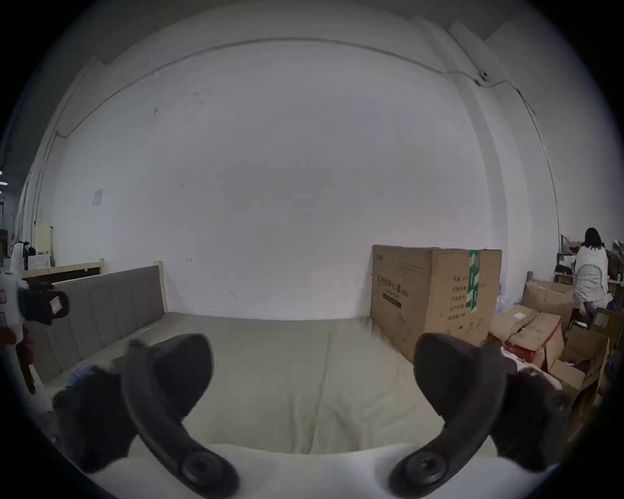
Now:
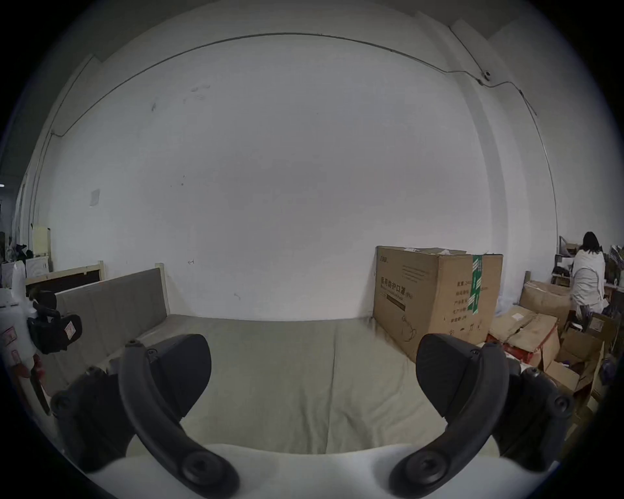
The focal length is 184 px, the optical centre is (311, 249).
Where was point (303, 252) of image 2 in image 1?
[299, 251]
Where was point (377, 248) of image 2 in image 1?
[374, 247]
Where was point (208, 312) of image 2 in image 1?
[204, 310]
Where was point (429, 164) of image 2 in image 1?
[426, 164]
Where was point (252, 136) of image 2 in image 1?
[250, 138]
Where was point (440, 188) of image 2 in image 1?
[438, 187]
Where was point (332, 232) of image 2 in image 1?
[328, 231]
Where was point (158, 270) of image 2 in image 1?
[157, 267]
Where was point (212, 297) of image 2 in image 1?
[209, 295]
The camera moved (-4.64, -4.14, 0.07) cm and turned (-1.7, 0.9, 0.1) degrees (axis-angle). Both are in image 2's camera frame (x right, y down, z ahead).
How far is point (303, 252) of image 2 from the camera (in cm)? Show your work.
Match in image 1: (299, 251)
Lens distortion: small
Without the rotation = (299, 251) rotated by (1.7, -0.9, -0.1) degrees = (296, 246)
Shift in x = 296 - 303 = -7 px, too small to triangulate
Depth by eye ≈ 115.6 cm
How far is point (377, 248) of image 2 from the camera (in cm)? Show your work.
Match in image 1: (374, 247)
Lens distortion: small
Without the rotation = (374, 247) rotated by (1.7, -0.9, -0.1) degrees = (371, 241)
Shift in y = 241 - 248 = -7 px, too small to triangulate
Depth by eye ≈ 118.6 cm
